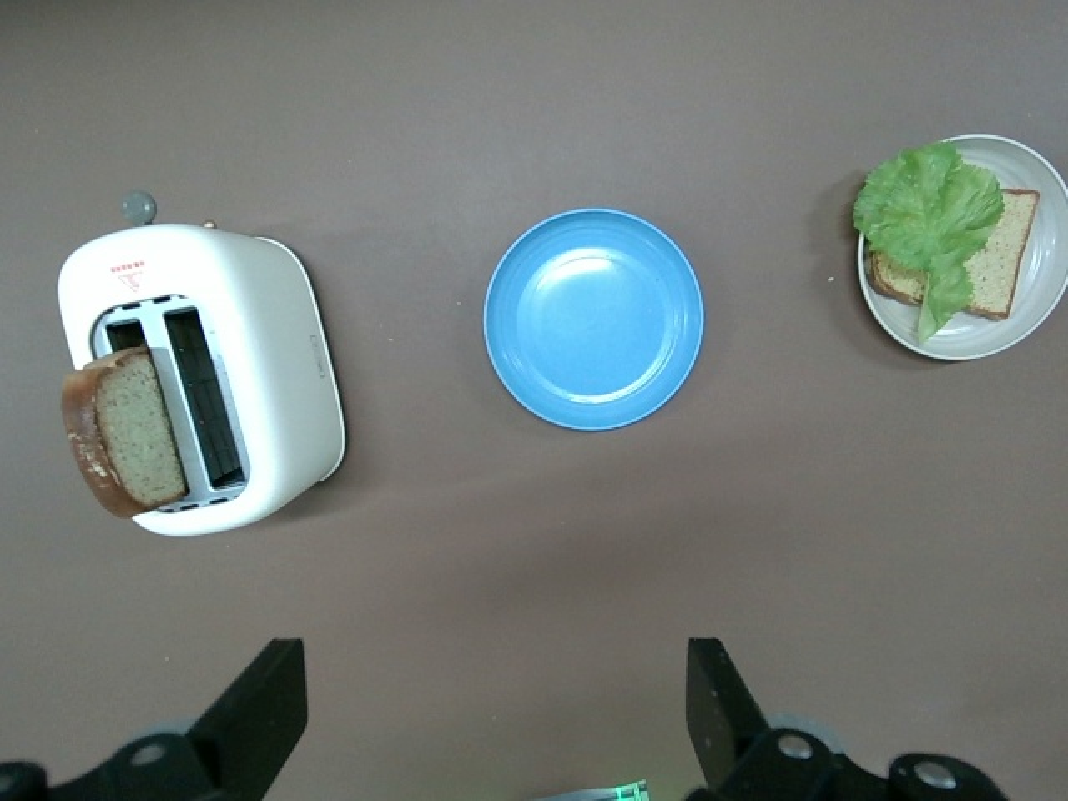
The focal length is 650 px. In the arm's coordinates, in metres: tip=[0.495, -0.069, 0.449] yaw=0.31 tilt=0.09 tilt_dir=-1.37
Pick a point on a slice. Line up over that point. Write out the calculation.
Slice: pixel (120, 434)
Going straight down, the gripper lands at: (532, 390)
Offset right in the image ~ -0.257 m
Offset up in the image ~ 0.008 m (measured parallel to the ground, though from here the point appears below the landing spot)
Image right, in the arm's axes = (cos(yaw), sin(yaw)) = (cos(0.31), sin(0.31)) = (0.952, 0.305)
Image up, in the arm's axes = (-sin(yaw), cos(yaw)) = (-0.305, 0.952)
Move = offset right * image right + offset up * image up = -0.257 * (0.952, 0.305) + 0.008 * (-0.305, 0.952) = (-0.247, -0.071) m
Target = tip + move = (0.495, -0.069) + (-0.247, -0.071) = (0.248, -0.140) m
Length of the move = sqrt((-0.247)**2 + (-0.071)**2) = 0.257 m
Lined up already (within 0.02 m)? 0.257 >= 0.02, so no
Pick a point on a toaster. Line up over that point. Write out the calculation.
Toaster: pixel (221, 301)
Going straight down, the gripper lands at: (532, 390)
Offset right in the image ~ -0.211 m
Offset up in the image ~ 0.090 m
Image right, in the arm's axes = (cos(yaw), sin(yaw)) = (cos(0.31), sin(0.31)) = (0.952, 0.305)
Image up, in the arm's axes = (-sin(yaw), cos(yaw)) = (-0.305, 0.952)
Move = offset right * image right + offset up * image up = -0.211 * (0.952, 0.305) + 0.090 * (-0.305, 0.952) = (-0.228, 0.021) m
Target = tip + move = (0.495, -0.069) + (-0.228, 0.021) = (0.267, -0.048) m
Length of the move = sqrt((-0.228)**2 + 0.021**2) = 0.229 m
Lined up already (within 0.02 m)? 0.229 >= 0.02, so no
